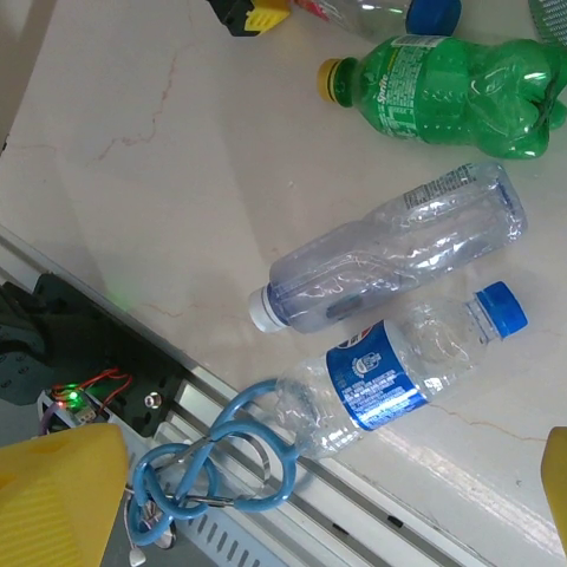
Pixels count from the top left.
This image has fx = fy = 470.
If the image is turned a quarter turn clockwise, does the blue carabiner at column 145, row 532 end up lower or higher than the green bottle at column 429, row 89? Answer: higher
For the blue carabiner at column 145, row 532 to come late in a sideways sweep across the picture, which side should the sweep start on, right or left? Answer: right
As seen from the camera, a string stretched from the blue cap at column 502, row 307 to the gripper would run in which direction, right or left? Answer: left
Rejecting the object shown higher in the frame, which of the green bottle at column 429, row 89 or the blue cap at column 502, row 307 would be chosen? Answer: the blue cap
Seen through the front of a slide of this image, which side holds the green bottle at column 429, row 89, left or right? Answer: right
